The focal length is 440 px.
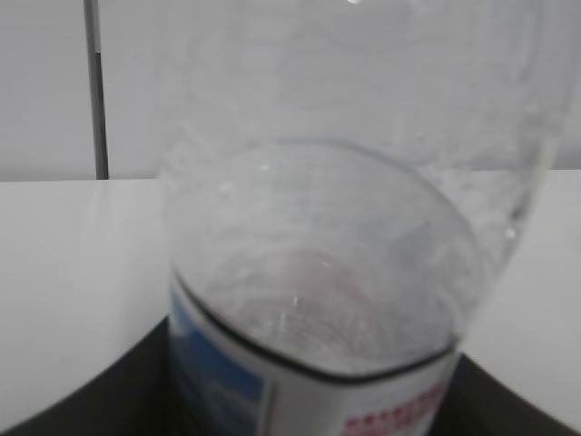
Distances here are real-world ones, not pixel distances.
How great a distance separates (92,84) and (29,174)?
0.077 metres

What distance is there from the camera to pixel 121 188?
32.2cm

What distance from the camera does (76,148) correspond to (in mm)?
314

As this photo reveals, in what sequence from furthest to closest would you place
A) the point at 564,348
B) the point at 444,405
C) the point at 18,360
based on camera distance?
the point at 564,348 → the point at 18,360 → the point at 444,405

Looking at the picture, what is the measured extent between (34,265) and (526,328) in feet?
0.932

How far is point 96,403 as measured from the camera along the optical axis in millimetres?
72

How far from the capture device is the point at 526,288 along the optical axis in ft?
1.027

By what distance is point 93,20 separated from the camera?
277 mm

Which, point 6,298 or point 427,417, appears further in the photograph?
point 6,298

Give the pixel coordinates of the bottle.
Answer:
(318,273)

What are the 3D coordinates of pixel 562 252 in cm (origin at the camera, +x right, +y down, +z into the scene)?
(22.0, 3.8, 36.8)

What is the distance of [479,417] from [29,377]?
0.177 m

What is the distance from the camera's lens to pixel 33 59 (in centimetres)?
27.7

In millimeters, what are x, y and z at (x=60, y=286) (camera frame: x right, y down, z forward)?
(-117, 41, 226)

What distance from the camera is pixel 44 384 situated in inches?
7.04

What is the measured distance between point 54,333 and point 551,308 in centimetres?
29.5

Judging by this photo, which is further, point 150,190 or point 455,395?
point 150,190

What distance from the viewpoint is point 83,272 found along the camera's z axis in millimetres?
239
